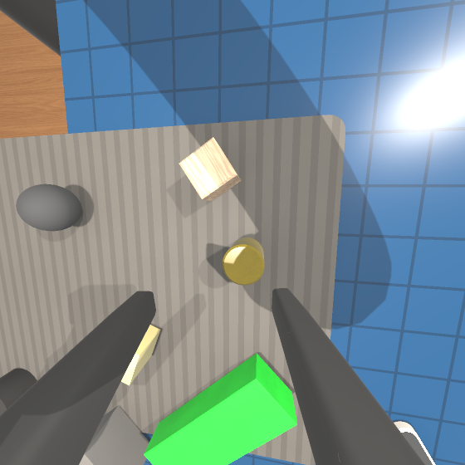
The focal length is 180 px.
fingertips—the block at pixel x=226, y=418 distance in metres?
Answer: 0.146 m.
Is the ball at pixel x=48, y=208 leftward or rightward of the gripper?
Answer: Left.
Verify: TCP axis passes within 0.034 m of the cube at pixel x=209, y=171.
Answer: No.
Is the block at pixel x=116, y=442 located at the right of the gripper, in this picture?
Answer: No.
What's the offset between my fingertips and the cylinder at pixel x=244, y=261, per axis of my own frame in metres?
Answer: 0.019 m right, 0.001 m up, 0.042 m forward.
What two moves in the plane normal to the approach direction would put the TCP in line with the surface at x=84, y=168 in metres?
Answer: 0.137 m left, 0.067 m up.
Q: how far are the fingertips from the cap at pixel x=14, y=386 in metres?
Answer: 0.309 m.
